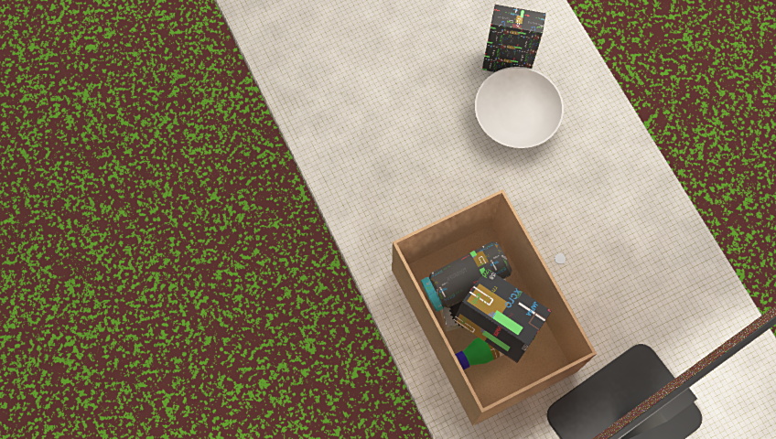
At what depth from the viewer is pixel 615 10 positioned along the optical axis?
2986 mm

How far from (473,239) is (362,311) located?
97.6 cm

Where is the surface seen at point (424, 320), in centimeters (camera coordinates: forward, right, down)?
(165.2, 5.9, 16.6)

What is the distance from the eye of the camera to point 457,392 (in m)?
1.667

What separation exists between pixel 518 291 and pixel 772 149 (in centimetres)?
160.0

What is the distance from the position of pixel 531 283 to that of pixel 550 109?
33.9cm

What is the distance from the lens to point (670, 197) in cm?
179.8

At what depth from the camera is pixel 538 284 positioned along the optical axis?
1.660 m

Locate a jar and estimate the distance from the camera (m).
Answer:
[464,275], 1.616 m

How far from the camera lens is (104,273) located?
8.947 feet

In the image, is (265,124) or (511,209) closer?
(511,209)

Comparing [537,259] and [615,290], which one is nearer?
[537,259]

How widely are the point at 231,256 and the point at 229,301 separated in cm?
12.6

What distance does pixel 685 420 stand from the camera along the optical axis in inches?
65.52

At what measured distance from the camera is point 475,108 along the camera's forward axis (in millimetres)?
1800

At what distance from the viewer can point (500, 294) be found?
154.7 cm

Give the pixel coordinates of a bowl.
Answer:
(519, 107)

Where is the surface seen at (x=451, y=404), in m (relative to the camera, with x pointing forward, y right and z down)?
(1.681, 0.106, 0.310)

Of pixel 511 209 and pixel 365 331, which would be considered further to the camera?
pixel 365 331
